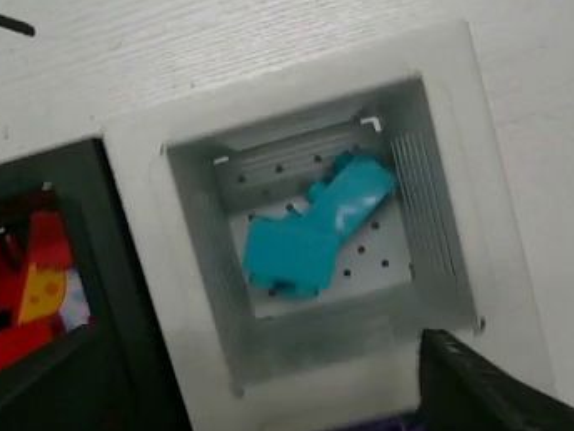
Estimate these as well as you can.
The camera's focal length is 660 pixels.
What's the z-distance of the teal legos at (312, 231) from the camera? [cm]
~26 centimeters.

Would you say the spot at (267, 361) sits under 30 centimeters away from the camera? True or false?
True.

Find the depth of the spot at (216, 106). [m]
~0.19 meters.

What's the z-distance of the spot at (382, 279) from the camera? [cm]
~29 centimeters.

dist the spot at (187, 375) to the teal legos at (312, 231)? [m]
~0.09 meters.

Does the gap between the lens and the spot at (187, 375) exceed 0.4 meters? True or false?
False.

